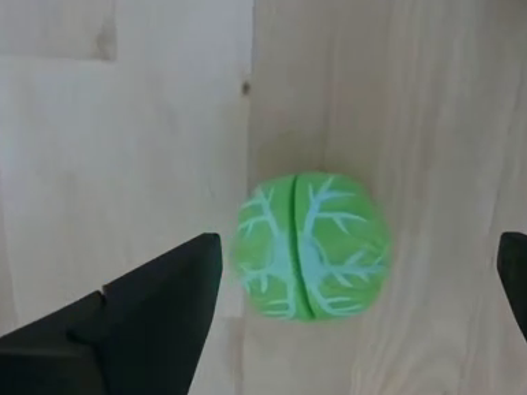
the green ball at pixel column 310, row 257 breadth (centimetres):
4.9
the green ball at pixel column 310, row 257 z distance from camera (centimetres):
12.8
